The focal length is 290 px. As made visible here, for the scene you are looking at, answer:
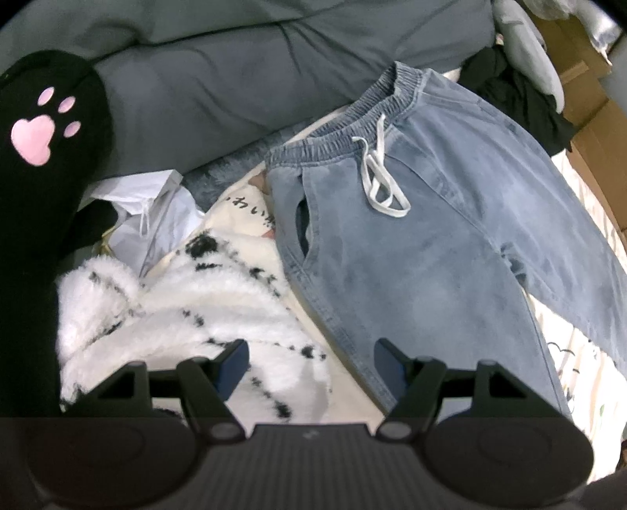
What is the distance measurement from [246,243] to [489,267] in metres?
0.328

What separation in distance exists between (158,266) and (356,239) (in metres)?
0.254

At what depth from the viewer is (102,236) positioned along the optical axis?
33.0cm

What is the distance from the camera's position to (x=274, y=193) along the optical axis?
35.9 centimetres

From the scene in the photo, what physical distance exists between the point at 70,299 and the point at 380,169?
0.402 meters

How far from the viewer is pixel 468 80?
0.367 m

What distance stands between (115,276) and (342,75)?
0.378m

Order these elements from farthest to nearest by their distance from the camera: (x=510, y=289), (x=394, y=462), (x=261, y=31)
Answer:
1. (x=510, y=289)
2. (x=261, y=31)
3. (x=394, y=462)

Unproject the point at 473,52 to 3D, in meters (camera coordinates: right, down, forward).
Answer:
(0.272, -0.335, 0.316)

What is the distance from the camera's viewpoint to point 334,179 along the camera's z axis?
369 millimetres

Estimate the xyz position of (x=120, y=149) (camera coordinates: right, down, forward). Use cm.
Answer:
(-22.5, -13.5, 28.0)

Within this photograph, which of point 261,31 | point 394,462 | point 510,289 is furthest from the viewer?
point 510,289

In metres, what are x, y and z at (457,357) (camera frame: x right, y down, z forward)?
(0.197, 0.126, 0.320)

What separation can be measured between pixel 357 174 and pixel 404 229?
96 millimetres

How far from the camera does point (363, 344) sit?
324 mm

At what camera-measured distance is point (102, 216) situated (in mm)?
319

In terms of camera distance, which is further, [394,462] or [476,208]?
[476,208]

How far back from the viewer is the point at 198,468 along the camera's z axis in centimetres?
4.2

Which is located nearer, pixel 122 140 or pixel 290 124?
pixel 122 140

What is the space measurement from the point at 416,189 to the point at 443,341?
0.205m

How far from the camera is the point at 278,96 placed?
338 mm

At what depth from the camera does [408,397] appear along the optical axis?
0.225 feet
